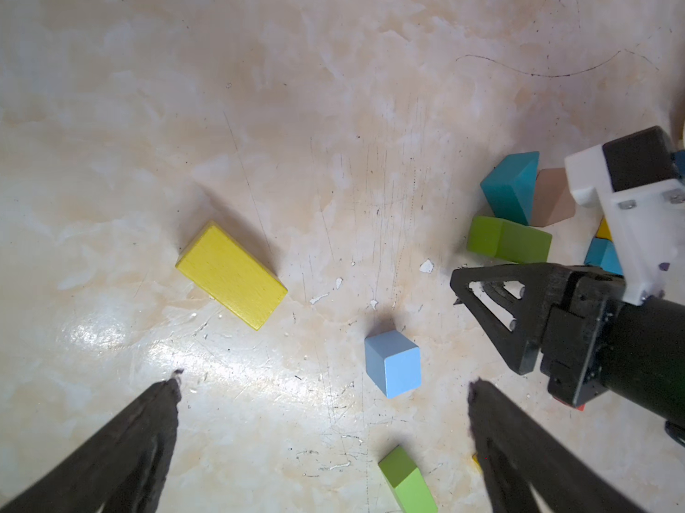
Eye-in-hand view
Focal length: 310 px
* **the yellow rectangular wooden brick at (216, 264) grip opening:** 3.0 centimeters
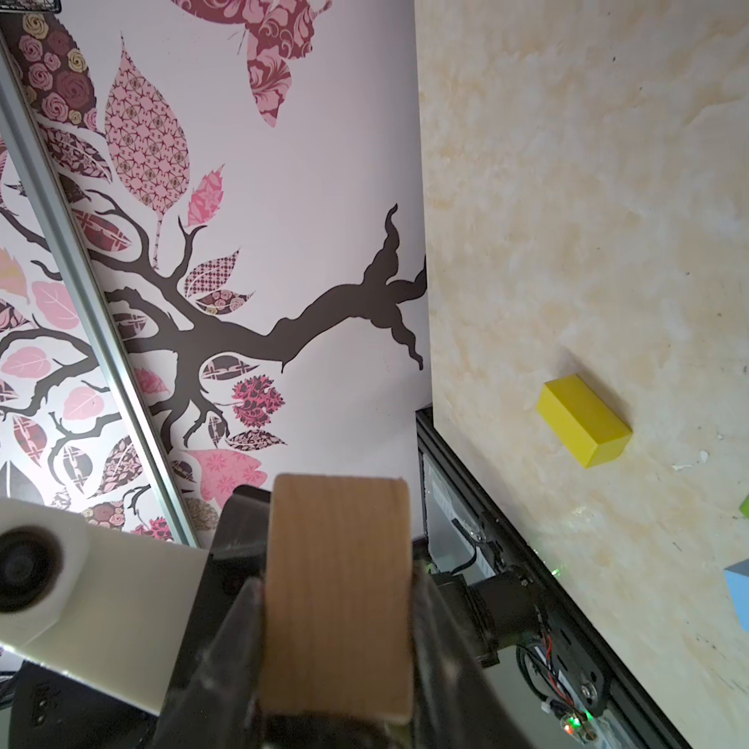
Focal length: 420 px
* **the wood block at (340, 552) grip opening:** 2.9 centimeters
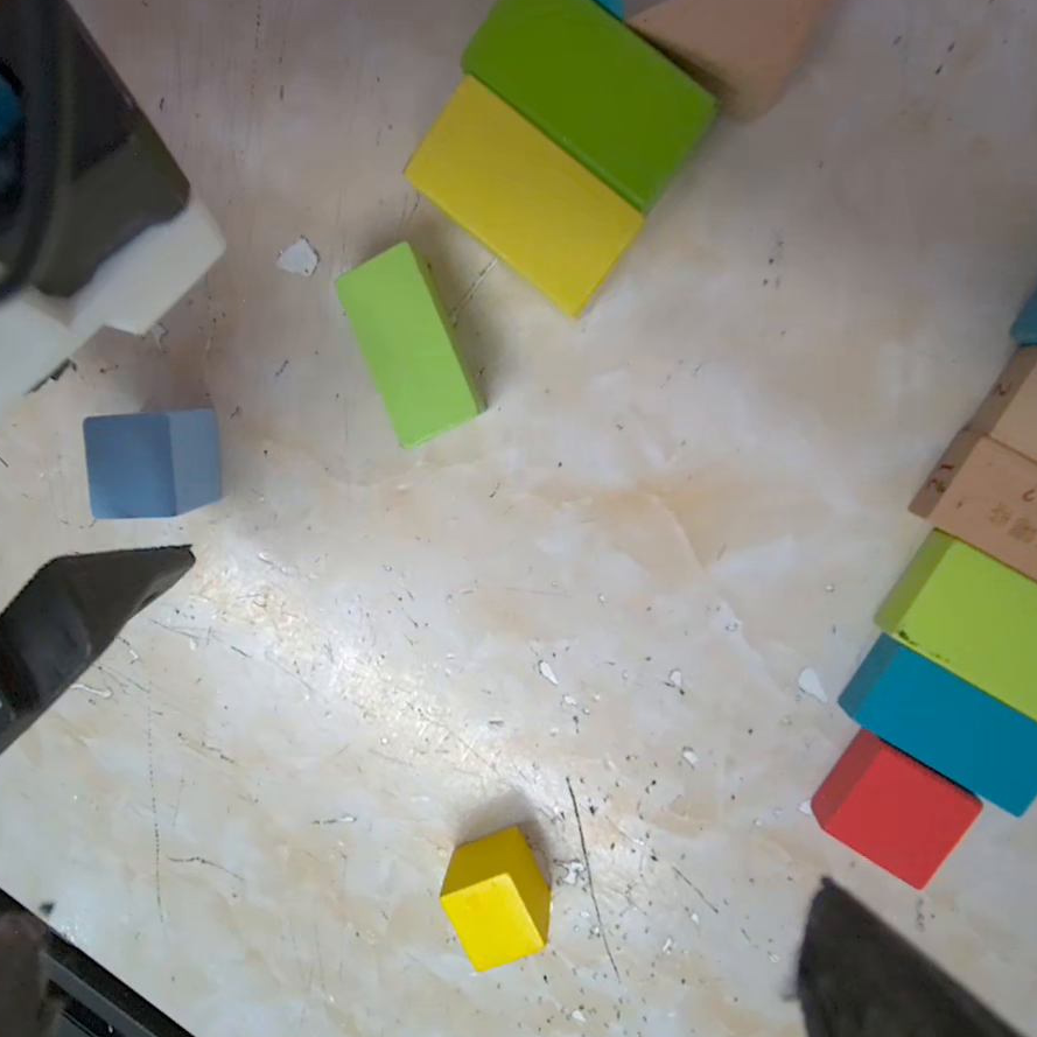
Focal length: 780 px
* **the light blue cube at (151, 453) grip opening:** 4.0 centimeters
